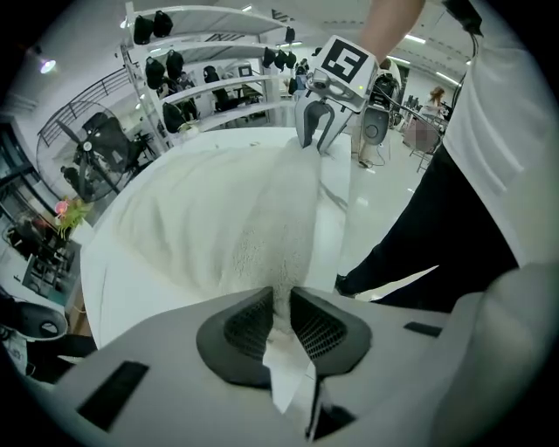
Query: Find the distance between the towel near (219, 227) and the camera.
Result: roughly 16.1 centimeters
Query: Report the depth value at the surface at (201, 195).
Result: roughly 20.5 centimeters
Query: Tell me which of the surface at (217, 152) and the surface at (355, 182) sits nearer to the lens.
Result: the surface at (217, 152)
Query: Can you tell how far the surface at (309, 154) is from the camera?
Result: roughly 21.7 centimeters
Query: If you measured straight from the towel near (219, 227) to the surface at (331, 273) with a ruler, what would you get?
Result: roughly 14.1 centimeters
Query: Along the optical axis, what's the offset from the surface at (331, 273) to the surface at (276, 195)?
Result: roughly 4.5 centimeters
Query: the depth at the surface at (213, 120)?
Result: roughly 111.4 centimeters
